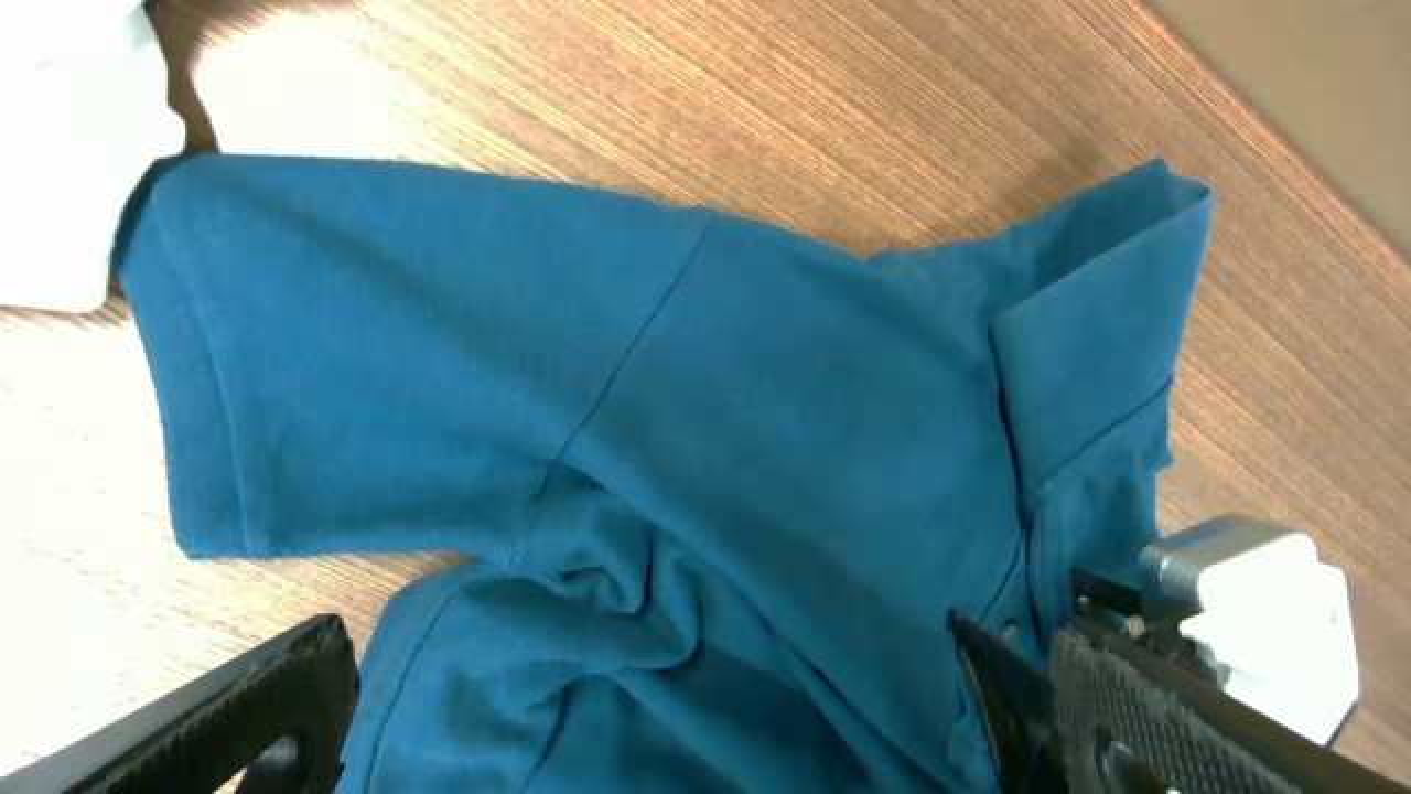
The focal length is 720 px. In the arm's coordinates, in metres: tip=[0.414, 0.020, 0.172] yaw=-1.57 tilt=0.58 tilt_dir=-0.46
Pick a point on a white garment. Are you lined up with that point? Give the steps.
White garment: pixel (91, 124)
Spot straight below the gripper: (573, 517)
Offset right in the picture: about -0.153 m
Offset up in the picture: about 0.127 m
Picture right, in the arm's axes = (cos(yaw), sin(yaw)) = (cos(-1.57), sin(-1.57)) = (0.001, -1.000)
Picture up, in the arm's axes = (-sin(yaw), cos(yaw)) = (1.000, 0.001)
Move = offset right * picture right + offset up * picture up = -0.153 * (0.001, -1.000) + 0.127 * (1.000, 0.001) = (0.127, 0.153) m
New position = tip + move = (0.414, 0.020) + (0.127, 0.153) = (0.541, 0.173) m
Length of the move = sqrt(0.127^2 + 0.153^2) = 0.199 m
Lined up (within 0.02 m)? 0.199 >= 0.02, so no
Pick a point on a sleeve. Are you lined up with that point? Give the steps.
Sleeve: pixel (393, 309)
Spot straight below the gripper: (573, 517)
Offset right in the picture: about -0.061 m
Offset up in the picture: about 0.071 m
Picture right, in the arm's axes = (cos(yaw), sin(yaw)) = (cos(-1.57), sin(-1.57)) = (0.001, -1.000)
Picture up, in the arm's axes = (-sin(yaw), cos(yaw)) = (1.000, 0.001)
Move = offset right * picture right + offset up * picture up = -0.061 * (0.001, -1.000) + 0.071 * (1.000, 0.001) = (0.071, 0.061) m
New position = tip + move = (0.414, 0.020) + (0.071, 0.061) = (0.485, 0.081) m
Length of the move = sqrt(0.071^2 + 0.061^2) = 0.094 m
Lined up (within 0.02 m)? 0.094 >= 0.02, so no
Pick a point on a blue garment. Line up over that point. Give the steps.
Blue garment: pixel (761, 444)
Spot straight below the gripper: (573, 517)
Offset right in the picture: about 0.074 m
Offset up in the picture: about 0.026 m
Picture right, in the arm's axes = (cos(yaw), sin(yaw)) = (cos(-1.57), sin(-1.57)) = (0.001, -1.000)
Picture up, in the arm's axes = (-sin(yaw), cos(yaw)) = (1.000, 0.001)
Move = offset right * picture right + offset up * picture up = 0.074 * (0.001, -1.000) + 0.026 * (1.000, 0.001) = (0.026, -0.074) m
New position = tip + move = (0.414, 0.020) + (0.026, -0.074) = (0.440, -0.054) m
Length of the move = sqrt(0.026^2 + (-0.074)^2) = 0.078 m
Lined up already (within 0.02 m)? 0.078 >= 0.02, so no
